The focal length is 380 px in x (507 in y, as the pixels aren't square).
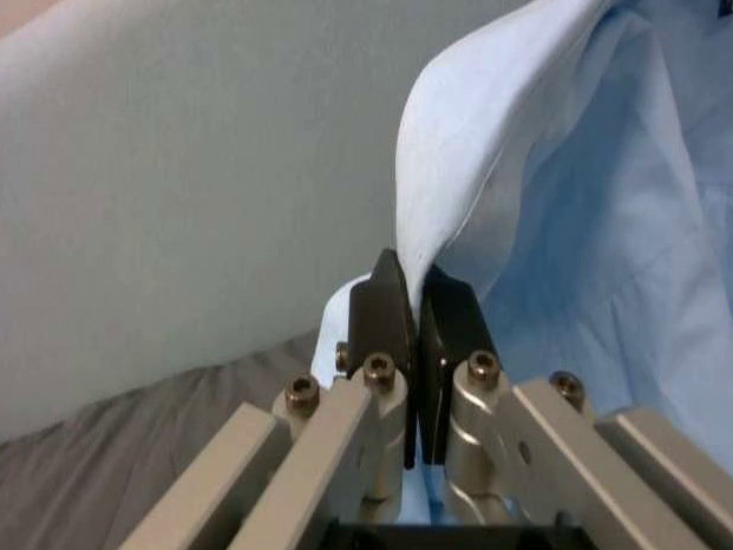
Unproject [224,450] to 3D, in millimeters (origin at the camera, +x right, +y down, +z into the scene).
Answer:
(-26, 25, 72)

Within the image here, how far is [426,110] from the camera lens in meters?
0.13

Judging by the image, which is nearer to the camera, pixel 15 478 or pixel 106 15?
pixel 106 15

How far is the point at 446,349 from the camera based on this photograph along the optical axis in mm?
99

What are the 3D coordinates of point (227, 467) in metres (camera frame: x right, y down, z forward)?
(-0.025, 0.026, 0.068)

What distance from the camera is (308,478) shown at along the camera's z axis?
6.5 centimetres

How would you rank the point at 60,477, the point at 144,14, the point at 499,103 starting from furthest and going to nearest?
the point at 60,477
the point at 144,14
the point at 499,103

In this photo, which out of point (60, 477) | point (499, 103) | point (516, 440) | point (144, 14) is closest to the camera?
point (516, 440)

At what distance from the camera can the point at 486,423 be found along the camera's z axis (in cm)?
9.0

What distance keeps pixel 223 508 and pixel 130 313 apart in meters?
0.57

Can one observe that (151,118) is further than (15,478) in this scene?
No

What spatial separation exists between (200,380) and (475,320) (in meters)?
0.53

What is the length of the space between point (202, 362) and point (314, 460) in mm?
573

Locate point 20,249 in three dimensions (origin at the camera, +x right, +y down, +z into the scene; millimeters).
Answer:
(-445, -24, 493)

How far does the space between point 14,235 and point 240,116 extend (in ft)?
1.07

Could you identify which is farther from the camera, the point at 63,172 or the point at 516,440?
the point at 63,172

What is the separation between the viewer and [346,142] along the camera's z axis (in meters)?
0.44

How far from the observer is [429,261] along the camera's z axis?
11.8 centimetres

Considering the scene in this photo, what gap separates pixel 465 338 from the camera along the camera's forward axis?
10.3 centimetres

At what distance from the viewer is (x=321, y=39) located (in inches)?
15.39

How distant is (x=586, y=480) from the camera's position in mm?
62

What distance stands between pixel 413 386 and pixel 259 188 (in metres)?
0.40

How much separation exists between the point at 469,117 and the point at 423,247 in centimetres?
3.2
